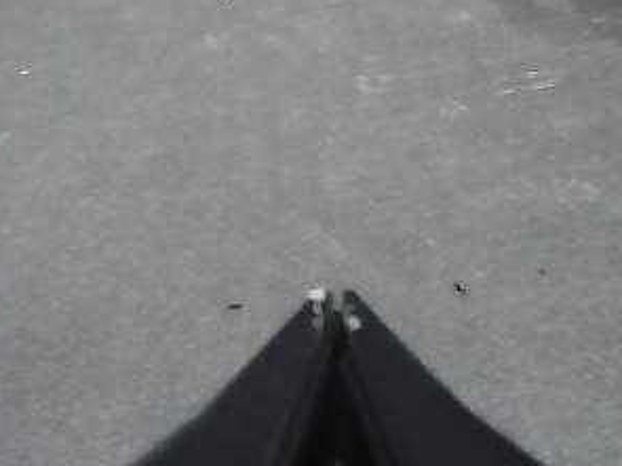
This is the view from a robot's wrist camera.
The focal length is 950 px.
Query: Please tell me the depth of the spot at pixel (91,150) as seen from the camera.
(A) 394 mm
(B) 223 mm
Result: (A)
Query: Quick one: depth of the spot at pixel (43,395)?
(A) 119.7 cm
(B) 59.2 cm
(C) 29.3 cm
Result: (C)
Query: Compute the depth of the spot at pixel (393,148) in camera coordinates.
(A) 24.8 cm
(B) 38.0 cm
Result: (B)
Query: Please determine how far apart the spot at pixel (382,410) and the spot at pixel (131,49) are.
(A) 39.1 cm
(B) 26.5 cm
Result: (A)
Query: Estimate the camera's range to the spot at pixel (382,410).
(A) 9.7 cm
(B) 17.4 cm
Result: (A)
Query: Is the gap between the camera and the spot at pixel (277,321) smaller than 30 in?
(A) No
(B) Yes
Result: (B)
